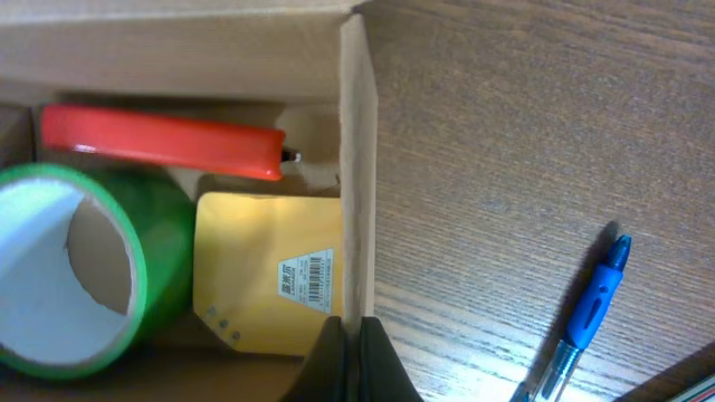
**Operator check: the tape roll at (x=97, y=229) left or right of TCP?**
left

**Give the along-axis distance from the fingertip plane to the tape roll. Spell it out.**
ninety-five millimetres

